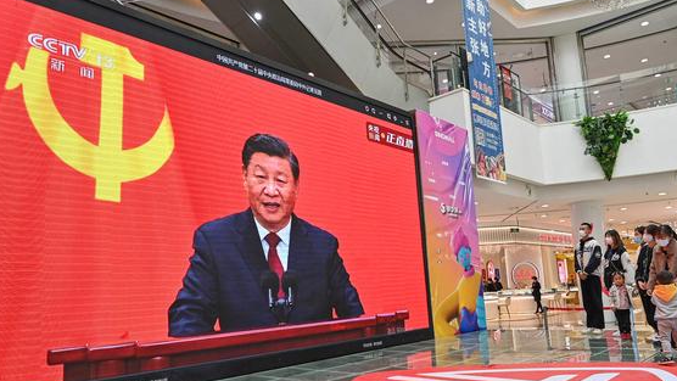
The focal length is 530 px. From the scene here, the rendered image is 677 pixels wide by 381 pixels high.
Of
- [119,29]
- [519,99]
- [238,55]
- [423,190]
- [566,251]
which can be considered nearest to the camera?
[119,29]

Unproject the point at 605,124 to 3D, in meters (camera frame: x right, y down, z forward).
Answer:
(5.21, -1.28, 10.27)

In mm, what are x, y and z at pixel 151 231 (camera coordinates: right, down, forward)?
(-1402, 311, 3972)

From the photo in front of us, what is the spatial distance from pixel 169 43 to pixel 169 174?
1113 millimetres

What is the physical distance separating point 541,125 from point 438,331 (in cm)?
587

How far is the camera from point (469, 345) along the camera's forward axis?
569cm

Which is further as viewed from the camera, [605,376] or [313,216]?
[313,216]

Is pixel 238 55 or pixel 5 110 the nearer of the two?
pixel 5 110

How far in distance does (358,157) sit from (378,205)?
23.6 inches

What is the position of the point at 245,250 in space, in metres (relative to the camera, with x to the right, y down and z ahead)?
(-0.81, 0.52, 4.61)

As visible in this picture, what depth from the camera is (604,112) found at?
34.1ft

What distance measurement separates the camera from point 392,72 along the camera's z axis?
26.2ft

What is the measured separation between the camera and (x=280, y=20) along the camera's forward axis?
20.9ft

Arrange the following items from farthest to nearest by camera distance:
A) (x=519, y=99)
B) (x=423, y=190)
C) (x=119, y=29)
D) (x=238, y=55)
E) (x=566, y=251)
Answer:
(x=566, y=251), (x=519, y=99), (x=423, y=190), (x=238, y=55), (x=119, y=29)

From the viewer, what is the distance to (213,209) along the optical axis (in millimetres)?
4402

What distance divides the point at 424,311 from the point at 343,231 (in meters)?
1.68

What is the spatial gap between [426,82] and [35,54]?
6495 millimetres

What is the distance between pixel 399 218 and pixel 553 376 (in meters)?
3.06

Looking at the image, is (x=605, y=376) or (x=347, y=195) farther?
(x=347, y=195)

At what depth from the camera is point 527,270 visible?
64.4 ft

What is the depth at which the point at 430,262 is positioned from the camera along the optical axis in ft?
22.0

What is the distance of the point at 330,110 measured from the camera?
18.7 ft

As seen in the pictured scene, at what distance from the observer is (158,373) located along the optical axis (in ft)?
12.4
